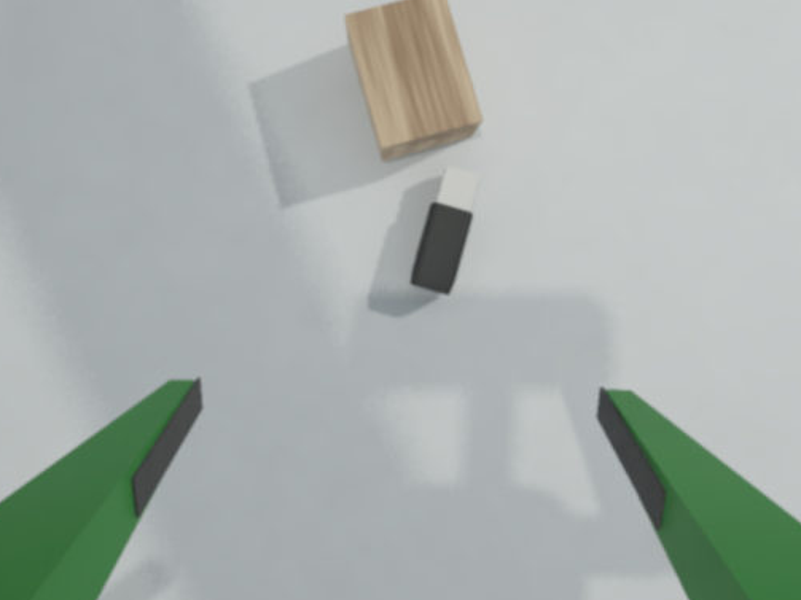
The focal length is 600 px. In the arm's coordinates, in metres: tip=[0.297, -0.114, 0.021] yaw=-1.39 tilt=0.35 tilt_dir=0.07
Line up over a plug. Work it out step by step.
Plug: at (445, 233)
Where the gripper would land: (391, 348)
Offset right in the image ≈ 0.020 m
Offset up in the image ≈ 0.047 m
Image right, in the arm's axes = (cos(yaw), sin(yaw)) = (cos(-1.39), sin(-1.39)) = (0.180, -0.984)
Image up, in the arm's axes = (-sin(yaw), cos(yaw)) = (0.984, 0.180)
Move = offset right · image right + offset up · image up = 0.020 · (0.180, -0.984) + 0.047 · (0.984, 0.180) = (0.050, -0.011) m
Target = tip + move = (0.297, -0.114) + (0.050, -0.011) = (0.347, -0.125) m
Distance to move = √(0.050² + (-0.011)²) = 0.051 m
Lined up before moving (within 0.02 m)? 0.051 ≥ 0.02, so no
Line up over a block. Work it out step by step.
Block: at (413, 75)
Where the gripper would land: (391, 348)
Offset right in the image ≈ 0.005 m
Offset up in the image ≈ 0.107 m
Image right, in the arm's axes = (cos(yaw), sin(yaw)) = (cos(-1.39), sin(-1.39)) = (0.180, -0.984)
Image up, in the arm's axes = (-sin(yaw), cos(yaw)) = (0.984, 0.180)
Move = offset right · image right + offset up · image up = 0.005 · (0.180, -0.984) + 0.107 · (0.984, 0.180) = (0.106, 0.014) m
Target = tip + move = (0.297, -0.114) + (0.106, 0.014) = (0.403, -0.100) m
Distance to move = √(0.106² + 0.014²) = 0.107 m
Lined up before moving (within 0.02 m)? 0.107 ≥ 0.02, so no
